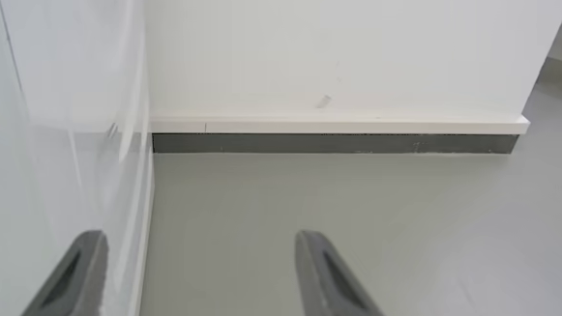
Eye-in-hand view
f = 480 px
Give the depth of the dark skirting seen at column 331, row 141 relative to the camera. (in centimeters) The depth is 94.6 cm.
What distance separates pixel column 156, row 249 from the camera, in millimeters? Estimated at 702 mm.
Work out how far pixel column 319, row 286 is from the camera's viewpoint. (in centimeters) Depth: 9.4 cm.
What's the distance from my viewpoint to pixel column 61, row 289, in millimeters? I'd say 86 mm.
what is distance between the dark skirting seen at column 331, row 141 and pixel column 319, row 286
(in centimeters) Straight line: 85.8 cm.
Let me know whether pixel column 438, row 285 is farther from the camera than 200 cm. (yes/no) no
